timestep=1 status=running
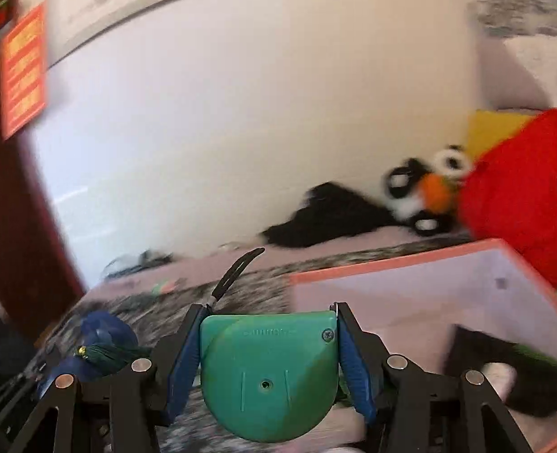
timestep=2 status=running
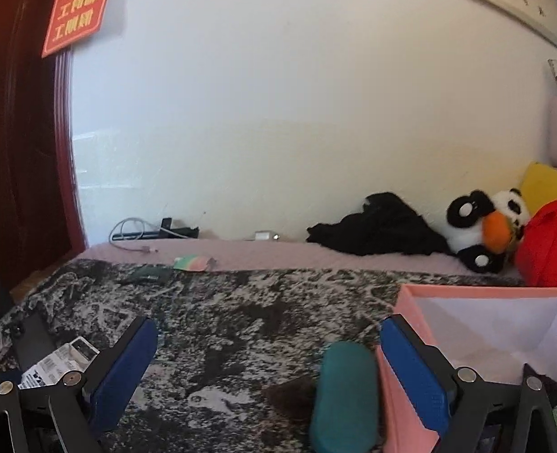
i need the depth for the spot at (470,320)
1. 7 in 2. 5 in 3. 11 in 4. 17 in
3. 11 in
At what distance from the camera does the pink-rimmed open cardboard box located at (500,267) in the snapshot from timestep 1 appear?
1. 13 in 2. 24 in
1. 13 in
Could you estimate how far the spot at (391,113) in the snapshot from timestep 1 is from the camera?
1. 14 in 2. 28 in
2. 28 in
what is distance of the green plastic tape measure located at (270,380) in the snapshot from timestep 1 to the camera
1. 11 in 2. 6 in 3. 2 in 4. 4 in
4. 4 in
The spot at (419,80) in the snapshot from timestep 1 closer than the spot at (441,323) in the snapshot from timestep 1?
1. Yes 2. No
2. No
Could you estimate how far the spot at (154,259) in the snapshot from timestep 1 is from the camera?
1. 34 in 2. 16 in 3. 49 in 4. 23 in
1. 34 in
